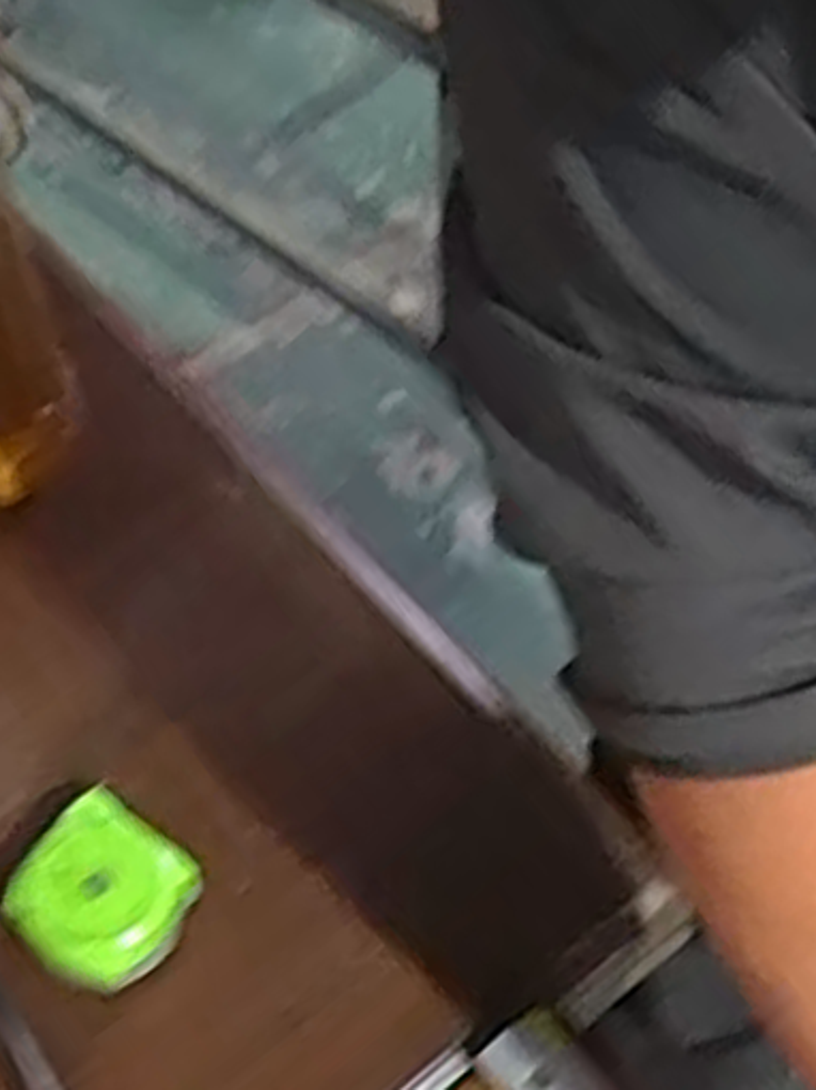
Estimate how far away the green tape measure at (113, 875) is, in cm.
55.4
